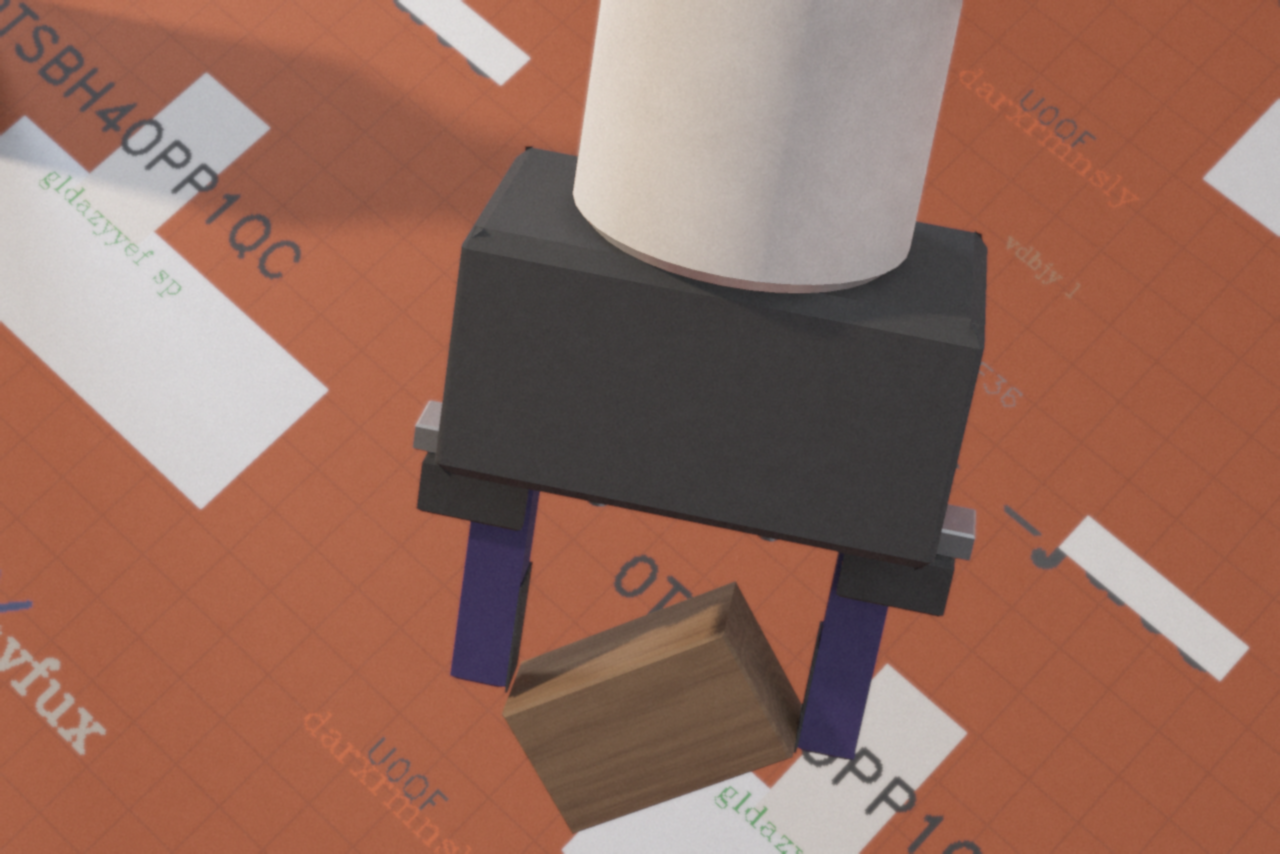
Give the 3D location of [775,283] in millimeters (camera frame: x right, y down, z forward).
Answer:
(24, -26, 416)

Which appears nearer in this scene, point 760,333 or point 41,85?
point 760,333

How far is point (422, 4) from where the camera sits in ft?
2.644

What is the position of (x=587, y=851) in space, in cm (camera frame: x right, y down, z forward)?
(-1.6, 12.7, 69.2)

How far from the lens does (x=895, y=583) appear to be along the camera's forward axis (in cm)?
46.3

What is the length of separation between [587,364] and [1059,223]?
37.4 centimetres

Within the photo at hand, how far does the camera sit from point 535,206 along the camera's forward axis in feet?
1.447

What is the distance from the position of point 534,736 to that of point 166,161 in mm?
362

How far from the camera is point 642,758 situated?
1.594 feet

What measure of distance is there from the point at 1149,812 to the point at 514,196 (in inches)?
13.63

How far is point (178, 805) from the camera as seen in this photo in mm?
699

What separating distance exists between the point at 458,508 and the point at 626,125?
0.096m

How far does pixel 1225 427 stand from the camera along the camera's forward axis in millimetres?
741

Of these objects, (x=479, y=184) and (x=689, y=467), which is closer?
(x=689, y=467)

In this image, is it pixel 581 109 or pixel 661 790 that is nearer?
pixel 661 790

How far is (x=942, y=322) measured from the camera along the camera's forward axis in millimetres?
421

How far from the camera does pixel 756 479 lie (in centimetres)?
43.7
